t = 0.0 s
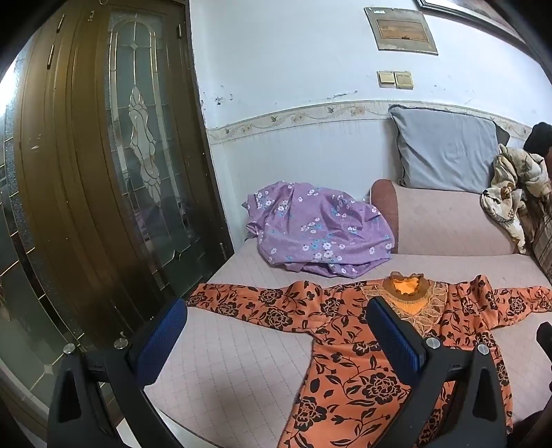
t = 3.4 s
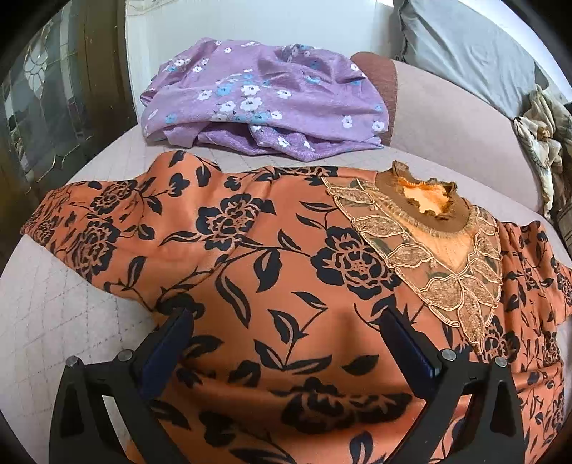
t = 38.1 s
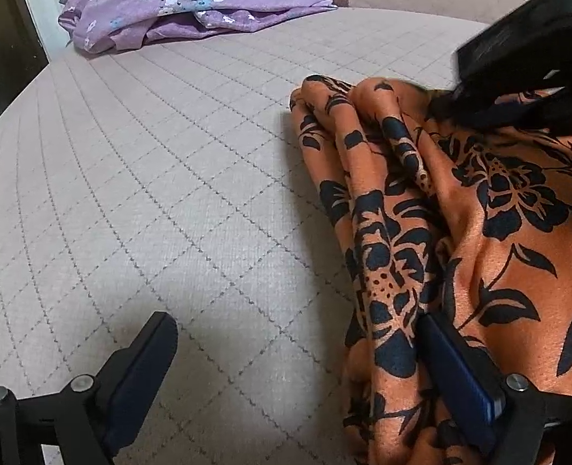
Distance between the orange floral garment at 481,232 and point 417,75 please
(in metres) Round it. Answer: Around 0.25 m.
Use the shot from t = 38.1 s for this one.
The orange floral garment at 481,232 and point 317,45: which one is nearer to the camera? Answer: Looks like the orange floral garment at 481,232.
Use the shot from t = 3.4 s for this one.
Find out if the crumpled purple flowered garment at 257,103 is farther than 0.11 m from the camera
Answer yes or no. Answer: Yes.
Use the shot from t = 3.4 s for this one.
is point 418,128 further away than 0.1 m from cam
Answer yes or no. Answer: Yes.
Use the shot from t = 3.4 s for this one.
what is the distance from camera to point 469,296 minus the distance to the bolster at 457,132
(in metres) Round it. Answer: That's about -0.18 m.
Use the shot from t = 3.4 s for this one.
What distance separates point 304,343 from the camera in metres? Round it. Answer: Looks like 0.12 m.
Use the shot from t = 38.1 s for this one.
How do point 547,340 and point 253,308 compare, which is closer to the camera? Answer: That's point 547,340.
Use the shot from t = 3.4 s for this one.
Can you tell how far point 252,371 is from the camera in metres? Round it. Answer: About 0.11 m.
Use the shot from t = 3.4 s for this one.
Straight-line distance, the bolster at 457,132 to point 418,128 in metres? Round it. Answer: Approximately 0.10 m.
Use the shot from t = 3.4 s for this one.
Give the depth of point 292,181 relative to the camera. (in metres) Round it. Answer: 0.22 m or so.
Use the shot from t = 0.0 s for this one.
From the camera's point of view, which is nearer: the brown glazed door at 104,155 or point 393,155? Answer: The brown glazed door at 104,155 is closer.
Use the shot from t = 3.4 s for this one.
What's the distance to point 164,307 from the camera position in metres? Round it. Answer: Roughly 0.12 m.
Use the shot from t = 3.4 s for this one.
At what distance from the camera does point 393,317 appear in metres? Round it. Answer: It's roughly 0.09 m from the lens.
